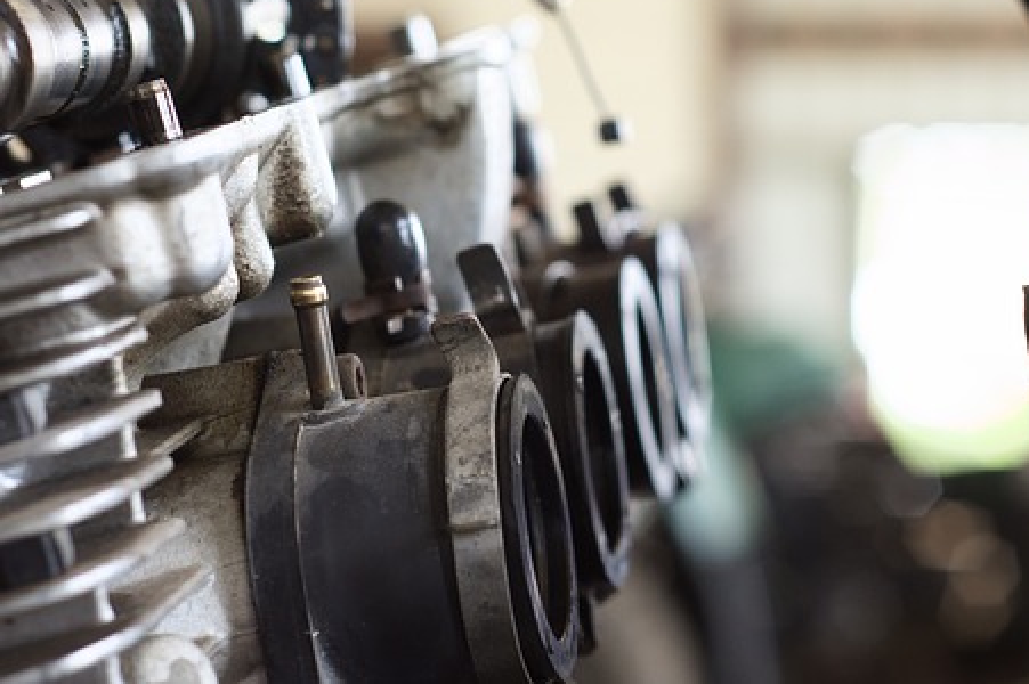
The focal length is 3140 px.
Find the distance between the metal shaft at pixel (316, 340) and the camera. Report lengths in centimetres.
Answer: approx. 49.4 centimetres
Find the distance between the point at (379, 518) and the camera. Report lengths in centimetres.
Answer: approx. 47.6 centimetres
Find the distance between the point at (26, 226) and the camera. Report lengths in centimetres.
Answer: approx. 42.0 centimetres
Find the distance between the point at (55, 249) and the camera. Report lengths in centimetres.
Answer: approx. 42.4 centimetres
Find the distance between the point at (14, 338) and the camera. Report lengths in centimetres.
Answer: approx. 42.5 centimetres
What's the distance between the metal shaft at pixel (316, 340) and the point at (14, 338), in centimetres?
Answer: approx. 7.6 centimetres
